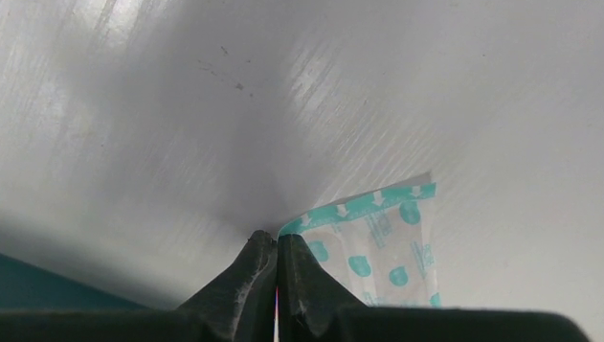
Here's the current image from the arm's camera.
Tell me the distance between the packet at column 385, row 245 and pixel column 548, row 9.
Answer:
9.4 centimeters
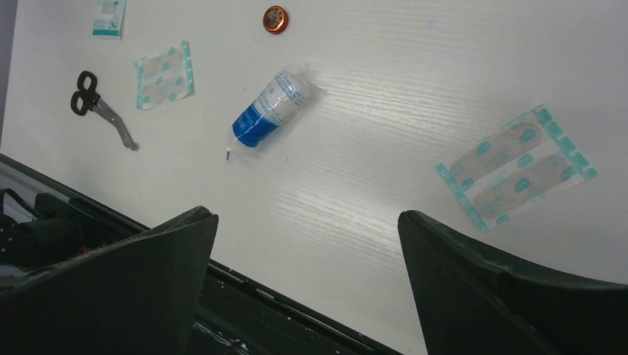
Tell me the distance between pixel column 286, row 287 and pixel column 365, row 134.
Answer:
17.4 centimeters
